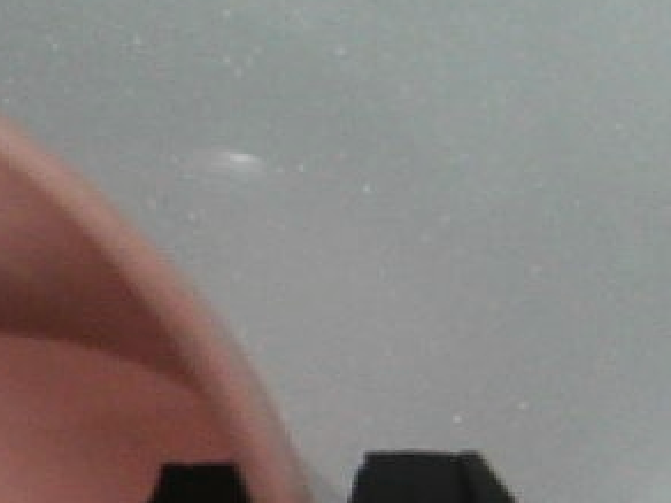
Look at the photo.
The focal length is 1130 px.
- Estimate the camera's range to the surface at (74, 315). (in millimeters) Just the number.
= 151
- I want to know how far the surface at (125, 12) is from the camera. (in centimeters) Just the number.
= 18.2
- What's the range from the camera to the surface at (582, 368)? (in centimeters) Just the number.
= 17.0
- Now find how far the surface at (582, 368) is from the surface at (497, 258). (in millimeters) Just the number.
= 20
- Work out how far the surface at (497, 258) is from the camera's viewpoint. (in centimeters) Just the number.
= 17.2
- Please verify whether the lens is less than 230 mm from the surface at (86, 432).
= Yes.
